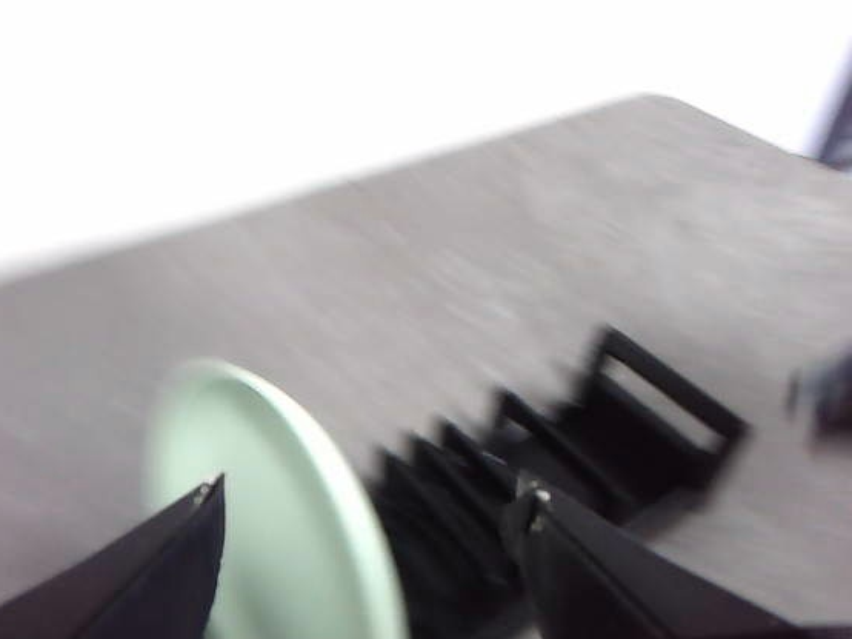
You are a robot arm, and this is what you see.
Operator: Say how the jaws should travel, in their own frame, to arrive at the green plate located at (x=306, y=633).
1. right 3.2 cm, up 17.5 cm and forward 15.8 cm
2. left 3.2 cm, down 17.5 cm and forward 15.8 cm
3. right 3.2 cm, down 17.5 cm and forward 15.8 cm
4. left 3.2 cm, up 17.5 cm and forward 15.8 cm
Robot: 2
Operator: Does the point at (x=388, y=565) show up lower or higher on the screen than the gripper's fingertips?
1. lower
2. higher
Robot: 1
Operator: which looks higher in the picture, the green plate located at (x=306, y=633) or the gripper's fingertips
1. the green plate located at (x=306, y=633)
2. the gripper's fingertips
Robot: 2
